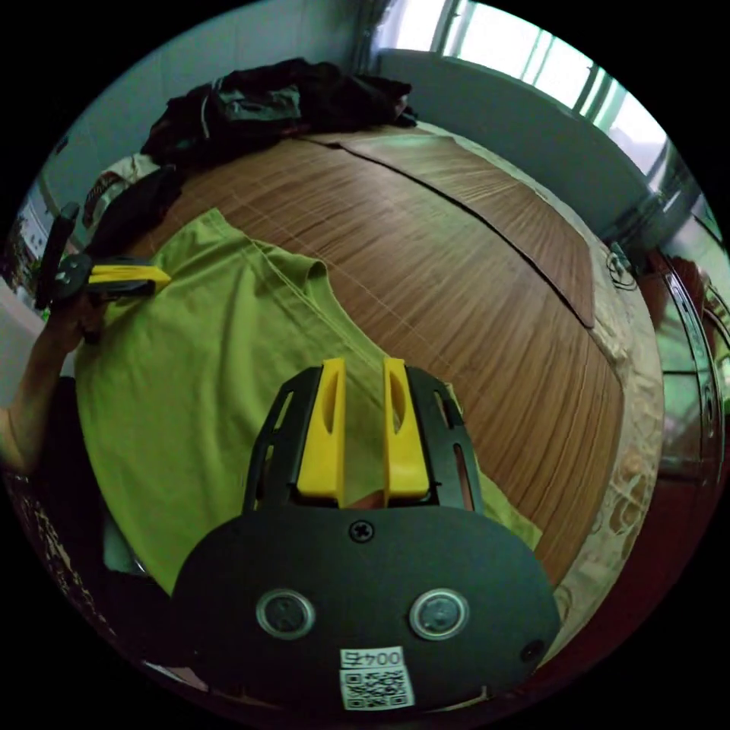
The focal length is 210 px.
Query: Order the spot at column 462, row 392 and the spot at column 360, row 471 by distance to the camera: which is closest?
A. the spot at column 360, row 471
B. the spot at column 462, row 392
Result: A.
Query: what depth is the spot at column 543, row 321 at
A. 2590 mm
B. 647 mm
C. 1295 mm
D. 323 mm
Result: D.
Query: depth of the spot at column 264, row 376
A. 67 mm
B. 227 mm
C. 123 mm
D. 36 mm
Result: B.
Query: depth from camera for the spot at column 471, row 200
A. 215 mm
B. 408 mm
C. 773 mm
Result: B.
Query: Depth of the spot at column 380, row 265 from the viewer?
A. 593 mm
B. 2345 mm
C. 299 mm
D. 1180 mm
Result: C.
